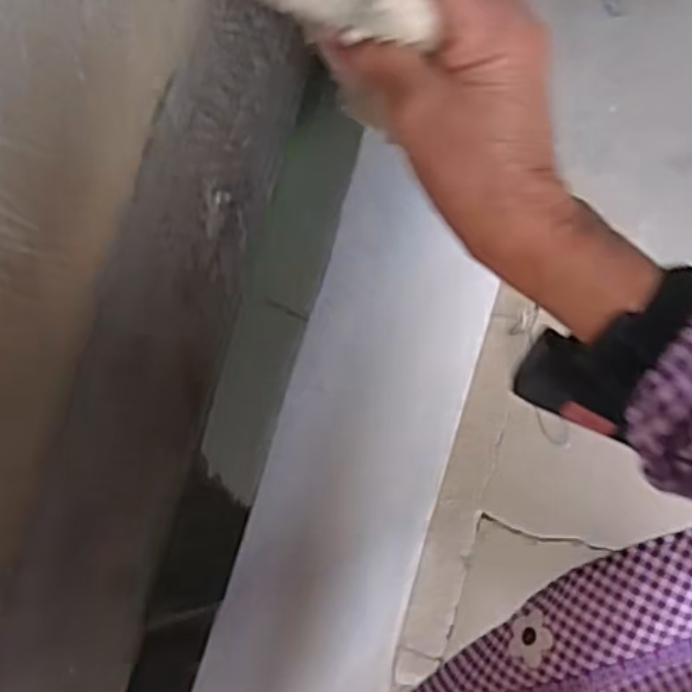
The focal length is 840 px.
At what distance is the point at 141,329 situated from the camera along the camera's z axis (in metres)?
0.389

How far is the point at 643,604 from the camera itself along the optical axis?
525mm

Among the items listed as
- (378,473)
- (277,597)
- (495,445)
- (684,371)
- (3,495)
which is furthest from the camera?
(495,445)

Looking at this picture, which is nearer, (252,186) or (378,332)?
(252,186)

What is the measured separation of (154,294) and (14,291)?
64mm

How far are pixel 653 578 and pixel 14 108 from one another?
0.445 meters

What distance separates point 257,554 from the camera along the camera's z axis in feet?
2.313

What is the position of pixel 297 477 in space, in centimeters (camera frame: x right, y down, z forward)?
(-3.8, 11.3, 72.7)

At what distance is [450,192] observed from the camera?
12.96 inches

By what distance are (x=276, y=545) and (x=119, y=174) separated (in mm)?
428

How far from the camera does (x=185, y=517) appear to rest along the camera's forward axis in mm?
387

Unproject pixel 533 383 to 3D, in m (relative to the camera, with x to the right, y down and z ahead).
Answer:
(0.087, 0.018, 0.377)

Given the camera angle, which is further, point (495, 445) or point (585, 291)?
point (495, 445)

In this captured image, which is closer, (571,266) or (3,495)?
(571,266)

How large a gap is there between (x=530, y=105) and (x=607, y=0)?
3.869 ft

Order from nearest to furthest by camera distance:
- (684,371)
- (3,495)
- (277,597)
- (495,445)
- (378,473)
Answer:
(684,371), (3,495), (277,597), (378,473), (495,445)

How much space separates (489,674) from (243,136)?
1.371ft

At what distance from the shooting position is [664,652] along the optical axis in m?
0.522

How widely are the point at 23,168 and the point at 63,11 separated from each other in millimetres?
59

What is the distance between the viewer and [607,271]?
0.323 m

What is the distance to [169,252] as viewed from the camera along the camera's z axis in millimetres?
391

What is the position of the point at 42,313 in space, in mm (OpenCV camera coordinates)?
(-118, -12, 356)

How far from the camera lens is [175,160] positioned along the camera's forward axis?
39.3 cm
